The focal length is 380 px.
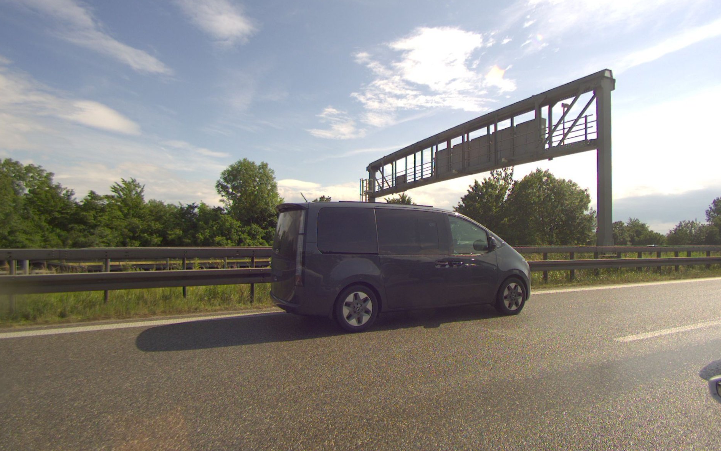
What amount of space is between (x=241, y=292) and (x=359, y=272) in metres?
3.82

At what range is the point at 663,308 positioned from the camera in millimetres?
7646

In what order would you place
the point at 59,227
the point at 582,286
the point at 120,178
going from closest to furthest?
1. the point at 582,286
2. the point at 59,227
3. the point at 120,178

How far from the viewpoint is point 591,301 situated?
823 centimetres

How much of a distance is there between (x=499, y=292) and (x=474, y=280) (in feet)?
2.27

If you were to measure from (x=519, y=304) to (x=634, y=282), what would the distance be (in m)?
6.43

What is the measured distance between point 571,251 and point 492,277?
9844 millimetres

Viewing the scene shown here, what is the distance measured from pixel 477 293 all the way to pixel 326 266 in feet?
9.77

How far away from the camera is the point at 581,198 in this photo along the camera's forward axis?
44.5 metres

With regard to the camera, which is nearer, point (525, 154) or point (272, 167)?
point (525, 154)

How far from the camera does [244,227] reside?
105 ft

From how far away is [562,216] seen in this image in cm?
4843

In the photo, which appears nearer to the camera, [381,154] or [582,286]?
[582,286]

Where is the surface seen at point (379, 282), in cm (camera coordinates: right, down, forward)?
(30, 87, 594)

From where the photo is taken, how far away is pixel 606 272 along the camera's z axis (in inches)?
521

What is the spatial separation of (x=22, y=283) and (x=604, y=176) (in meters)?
18.1

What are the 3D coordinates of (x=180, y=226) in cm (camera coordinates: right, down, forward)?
(-1468, 4, 3075)

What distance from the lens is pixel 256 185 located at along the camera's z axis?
109 ft

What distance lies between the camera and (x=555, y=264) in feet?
39.4

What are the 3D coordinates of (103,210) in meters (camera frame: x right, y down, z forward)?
(-20.54, -1.14, 30.19)

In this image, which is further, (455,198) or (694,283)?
(455,198)

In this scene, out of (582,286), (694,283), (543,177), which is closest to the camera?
(582,286)

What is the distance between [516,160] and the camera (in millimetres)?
19390
